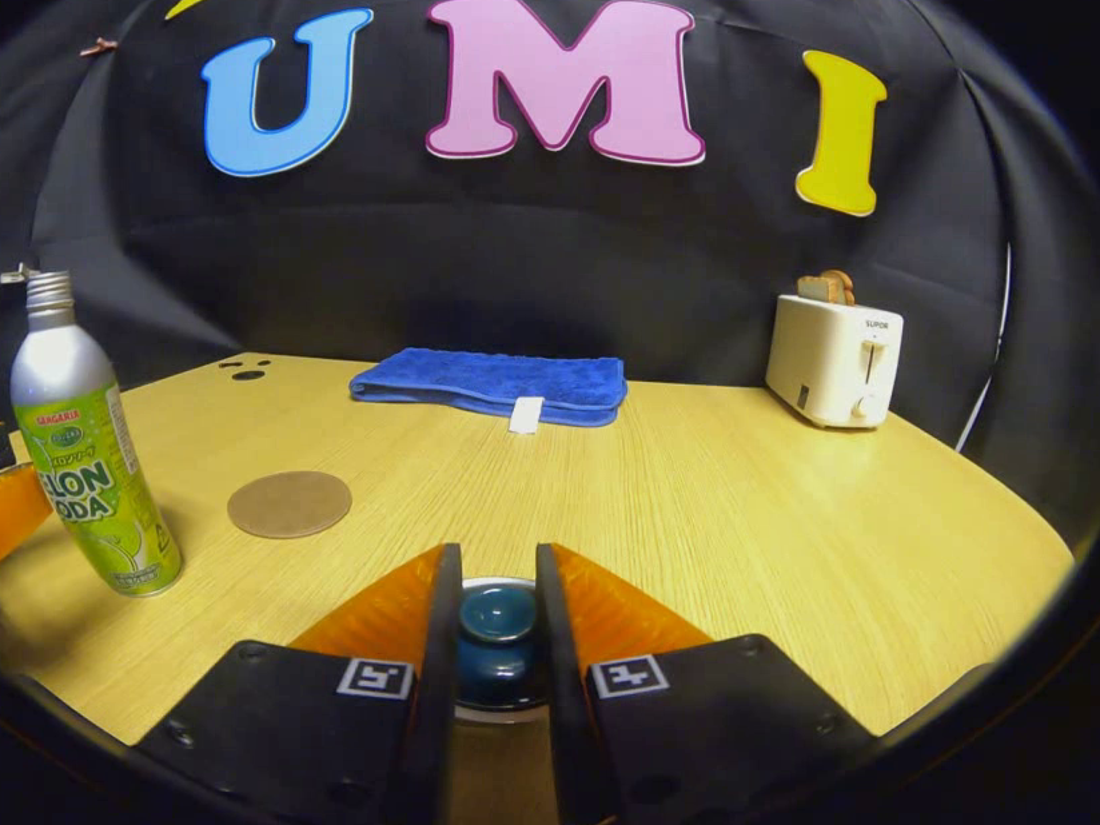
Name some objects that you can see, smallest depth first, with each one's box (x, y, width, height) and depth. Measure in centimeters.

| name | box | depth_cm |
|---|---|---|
| dark teal cup | [458, 582, 87, 130] | 8.5 |
| round brown coaster | [227, 471, 124, 67] | 29.3 |
| white toaster | [766, 295, 136, 132] | 41.3 |
| blue letter | [202, 8, 170, 168] | 51.8 |
| blue towel | [350, 347, 277, 80] | 55.6 |

